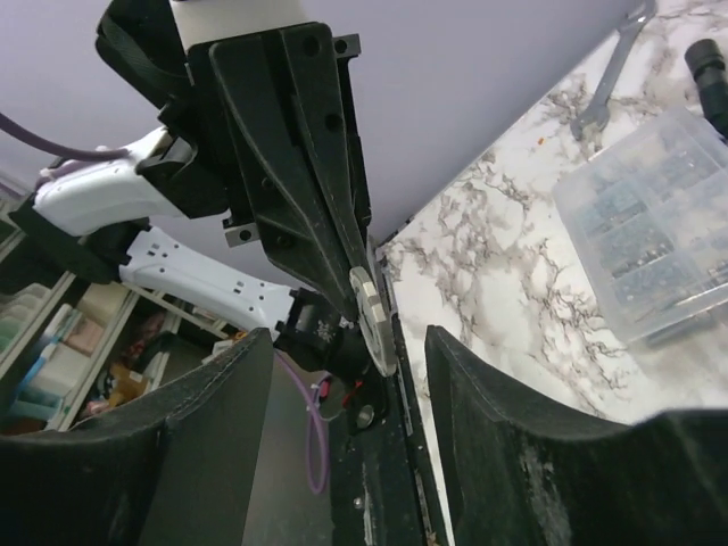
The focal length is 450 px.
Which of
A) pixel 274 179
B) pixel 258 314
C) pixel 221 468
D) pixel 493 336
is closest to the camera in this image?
pixel 221 468

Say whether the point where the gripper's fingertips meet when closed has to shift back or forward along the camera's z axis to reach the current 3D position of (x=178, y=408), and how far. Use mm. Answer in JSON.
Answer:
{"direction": "back", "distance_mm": 69}

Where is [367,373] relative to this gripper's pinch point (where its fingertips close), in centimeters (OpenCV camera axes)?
(0.8, 11.3, 45.6)

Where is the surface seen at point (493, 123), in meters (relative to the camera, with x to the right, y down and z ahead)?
(0.207, -0.249, 0.729)

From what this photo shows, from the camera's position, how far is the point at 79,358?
1841 millimetres

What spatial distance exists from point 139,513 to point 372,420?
51.2cm

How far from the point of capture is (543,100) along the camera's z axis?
655mm

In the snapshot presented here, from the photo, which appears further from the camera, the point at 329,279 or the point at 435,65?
the point at 435,65

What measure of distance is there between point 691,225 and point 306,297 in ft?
1.322

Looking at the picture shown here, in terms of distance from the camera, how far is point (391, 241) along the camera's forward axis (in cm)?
77.3

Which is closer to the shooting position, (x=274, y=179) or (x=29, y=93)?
(x=274, y=179)

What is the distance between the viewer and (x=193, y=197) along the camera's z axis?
1.076 ft

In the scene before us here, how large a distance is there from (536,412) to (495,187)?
590 mm

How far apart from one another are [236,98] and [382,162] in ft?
1.988

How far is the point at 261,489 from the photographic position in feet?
2.159

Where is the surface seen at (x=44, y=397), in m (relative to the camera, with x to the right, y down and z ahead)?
(-1.233, 0.468, 1.690)

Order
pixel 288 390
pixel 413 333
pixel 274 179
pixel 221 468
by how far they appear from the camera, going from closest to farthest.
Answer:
pixel 221 468
pixel 274 179
pixel 413 333
pixel 288 390

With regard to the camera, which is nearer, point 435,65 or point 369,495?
point 369,495

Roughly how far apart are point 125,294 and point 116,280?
1852mm

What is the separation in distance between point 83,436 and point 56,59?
2.333 ft

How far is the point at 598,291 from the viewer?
36.6cm

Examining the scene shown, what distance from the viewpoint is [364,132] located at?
28.60 inches

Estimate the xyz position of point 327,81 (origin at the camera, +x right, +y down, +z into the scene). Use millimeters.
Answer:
(-16, -76, 174)

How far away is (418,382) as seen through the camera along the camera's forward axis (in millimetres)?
535

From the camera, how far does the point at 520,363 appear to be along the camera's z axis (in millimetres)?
438

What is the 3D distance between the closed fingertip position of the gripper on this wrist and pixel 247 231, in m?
0.107

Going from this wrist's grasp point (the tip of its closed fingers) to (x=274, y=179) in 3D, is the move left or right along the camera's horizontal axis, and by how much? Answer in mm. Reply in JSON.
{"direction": "left", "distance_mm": 30}
